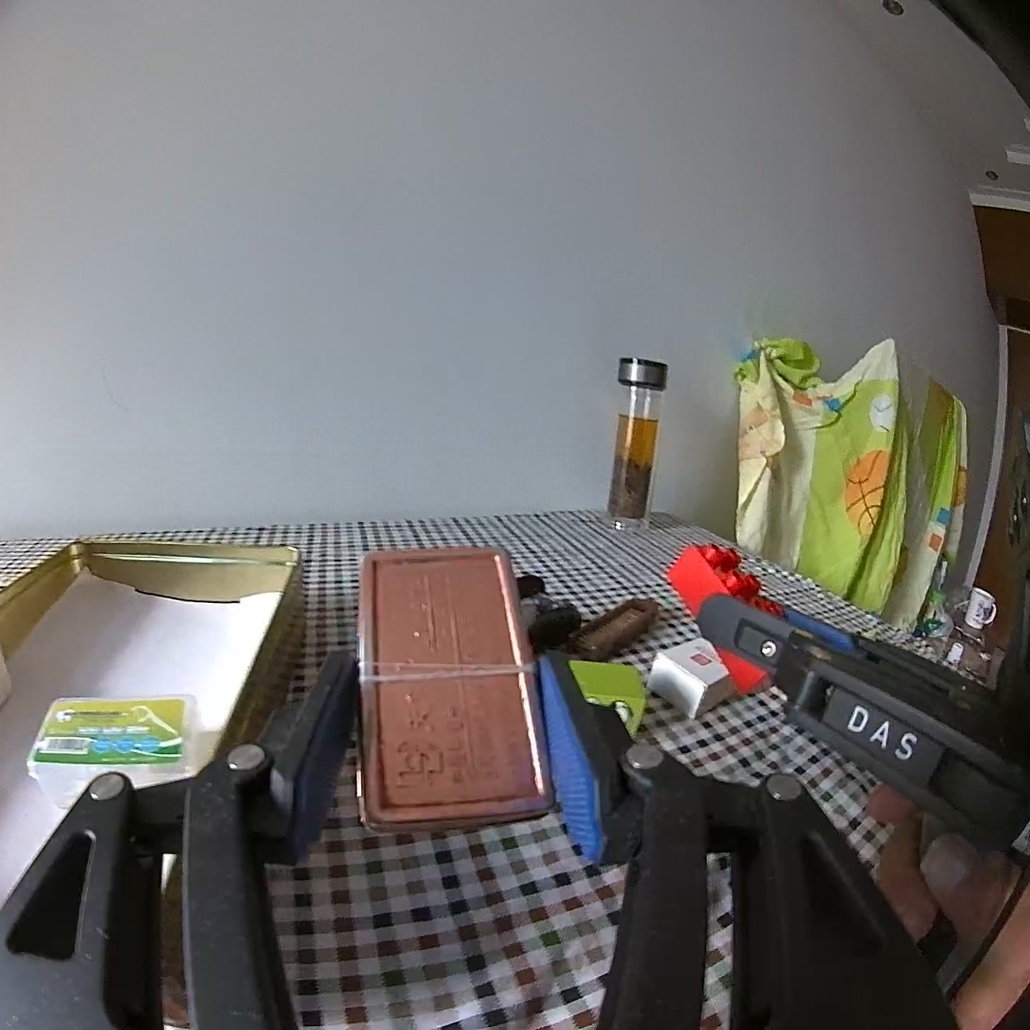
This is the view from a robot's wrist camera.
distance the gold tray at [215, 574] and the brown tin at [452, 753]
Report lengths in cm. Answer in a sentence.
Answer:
In the real scene, the gold tray at [215, 574] and the brown tin at [452, 753] are separated by 26.8 cm, point to point.
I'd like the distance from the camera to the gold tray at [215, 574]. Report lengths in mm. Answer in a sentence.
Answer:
The estimated depth of the gold tray at [215, 574] from the camera is 310 mm.
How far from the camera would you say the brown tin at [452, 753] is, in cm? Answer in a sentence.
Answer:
Along the camera's viewing axis, the brown tin at [452, 753] is 9.8 cm out.
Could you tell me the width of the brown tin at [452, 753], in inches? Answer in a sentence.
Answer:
Measured across, the brown tin at [452, 753] comes to 1.6 in.
